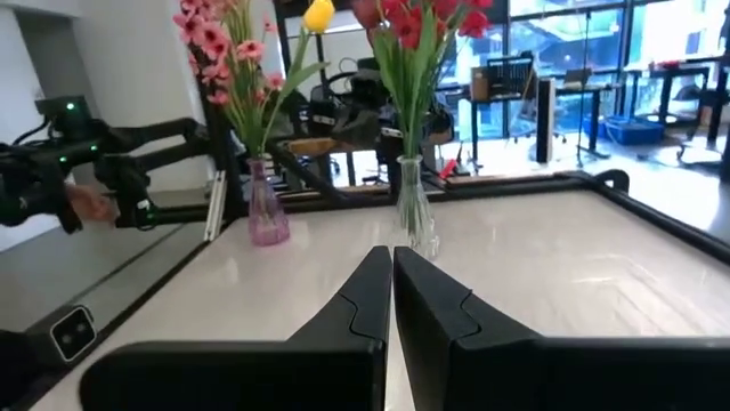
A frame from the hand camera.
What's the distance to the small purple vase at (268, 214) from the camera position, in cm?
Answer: 63 centimetres
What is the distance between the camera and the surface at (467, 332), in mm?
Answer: 60 millimetres
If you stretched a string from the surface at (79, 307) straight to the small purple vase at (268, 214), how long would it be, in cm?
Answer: 28 centimetres
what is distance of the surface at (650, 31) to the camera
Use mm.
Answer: 4226 millimetres
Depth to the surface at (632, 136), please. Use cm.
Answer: 413 centimetres
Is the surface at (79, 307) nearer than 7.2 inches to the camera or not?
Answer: no
